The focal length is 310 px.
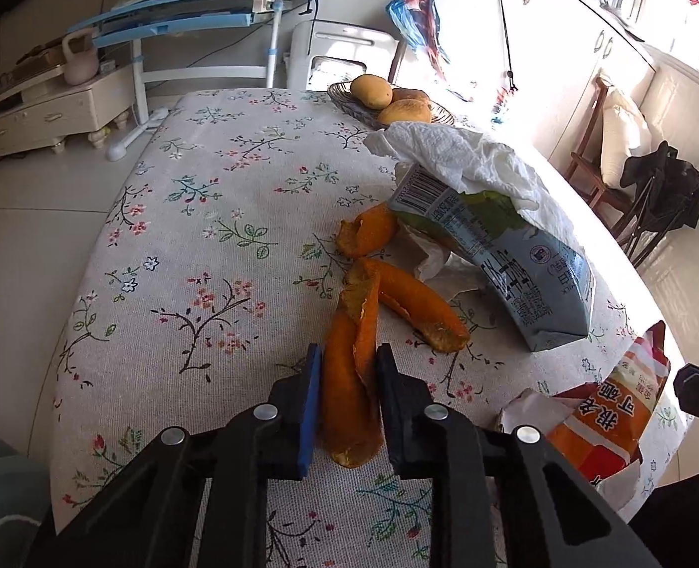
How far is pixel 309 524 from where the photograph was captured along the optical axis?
0.084 m

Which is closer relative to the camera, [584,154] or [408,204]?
[408,204]

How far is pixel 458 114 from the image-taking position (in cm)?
37.3

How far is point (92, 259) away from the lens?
12.8cm

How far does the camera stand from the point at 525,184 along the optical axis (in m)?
0.109

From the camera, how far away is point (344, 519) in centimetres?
8.7

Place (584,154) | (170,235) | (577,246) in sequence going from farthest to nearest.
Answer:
1. (584,154)
2. (170,235)
3. (577,246)

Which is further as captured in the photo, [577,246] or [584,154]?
[584,154]

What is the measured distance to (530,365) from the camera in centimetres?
14.5

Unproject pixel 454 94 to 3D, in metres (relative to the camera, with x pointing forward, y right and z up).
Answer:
(0.873, 0.368, 0.652)

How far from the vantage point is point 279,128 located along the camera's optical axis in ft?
0.808

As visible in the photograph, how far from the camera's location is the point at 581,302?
115 mm

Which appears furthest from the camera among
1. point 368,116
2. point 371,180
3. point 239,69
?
point 239,69

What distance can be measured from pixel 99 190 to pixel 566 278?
3.793 feet

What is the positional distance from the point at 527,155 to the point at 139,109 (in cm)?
136.8

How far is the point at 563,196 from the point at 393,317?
0.996ft

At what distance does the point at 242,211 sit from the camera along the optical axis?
173mm

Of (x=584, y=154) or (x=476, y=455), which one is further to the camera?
(x=584, y=154)

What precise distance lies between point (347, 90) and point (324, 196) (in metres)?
0.203

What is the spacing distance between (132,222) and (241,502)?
16.8 centimetres

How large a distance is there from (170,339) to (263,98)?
0.282m

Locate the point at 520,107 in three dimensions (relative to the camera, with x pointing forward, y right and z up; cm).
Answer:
(92.3, 67.3, 68.5)

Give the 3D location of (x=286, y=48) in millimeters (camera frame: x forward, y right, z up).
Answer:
(826, -217, 820)
